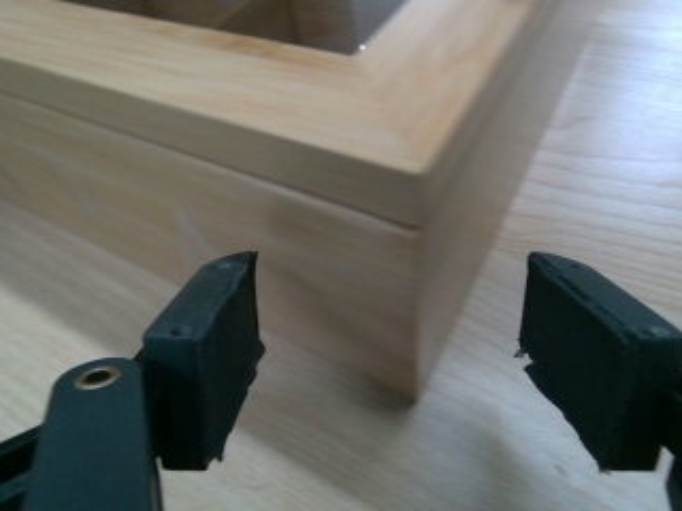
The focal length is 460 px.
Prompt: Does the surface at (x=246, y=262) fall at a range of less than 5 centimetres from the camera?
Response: No

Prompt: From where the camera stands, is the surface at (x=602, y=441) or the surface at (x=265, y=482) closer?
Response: The surface at (x=602, y=441)

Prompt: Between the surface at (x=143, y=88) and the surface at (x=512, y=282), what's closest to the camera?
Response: The surface at (x=143, y=88)

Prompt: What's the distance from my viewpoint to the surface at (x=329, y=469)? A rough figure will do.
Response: Approximately 12 centimetres

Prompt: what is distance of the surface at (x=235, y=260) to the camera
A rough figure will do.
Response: Approximately 9 centimetres

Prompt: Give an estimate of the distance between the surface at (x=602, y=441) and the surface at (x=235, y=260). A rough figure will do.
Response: Approximately 7 centimetres

